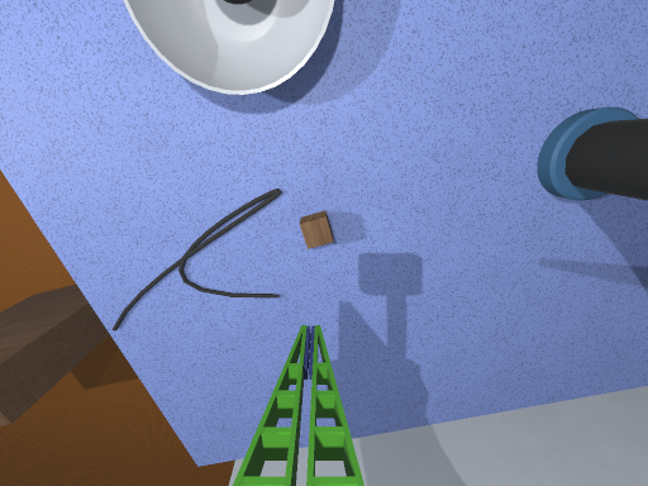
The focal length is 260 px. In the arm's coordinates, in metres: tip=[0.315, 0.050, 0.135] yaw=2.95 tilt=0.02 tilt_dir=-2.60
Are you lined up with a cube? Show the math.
Cube: pixel (317, 229)
Going straight down, the gripper lands at: (315, 241)
Error right in the image ≈ 0.002 m
Error up in the image ≈ 0.013 m
Image right, in the arm's axes = (cos(yaw), sin(yaw)) = (cos(2.95), sin(2.95)) = (-0.982, 0.190)
Image up, in the arm's axes = (-sin(yaw), cos(yaw)) = (-0.190, -0.982)
Move = error right * image right + error up * image up = 0.002 * (-0.982, 0.190) + 0.013 * (-0.190, -0.982) = (-0.004, -0.012) m
Goal = tip + move = (0.315, 0.050) + (-0.004, -0.012) = (0.311, 0.038) m
Distance to move = sqrt((-0.004)^2 + (-0.012)^2) = 0.013 m
Lined up (within 0.02 m)? 0.013 < 0.02, so yes
